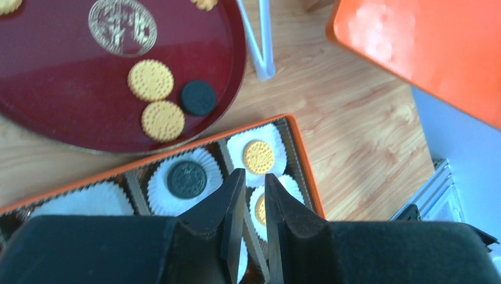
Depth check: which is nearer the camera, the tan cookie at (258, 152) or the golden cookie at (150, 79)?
The golden cookie.
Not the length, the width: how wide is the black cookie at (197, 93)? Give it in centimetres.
4.3 cm.
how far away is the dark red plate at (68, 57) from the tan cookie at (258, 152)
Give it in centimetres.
24.4 cm.
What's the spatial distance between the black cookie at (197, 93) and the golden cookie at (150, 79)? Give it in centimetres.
5.7 cm.
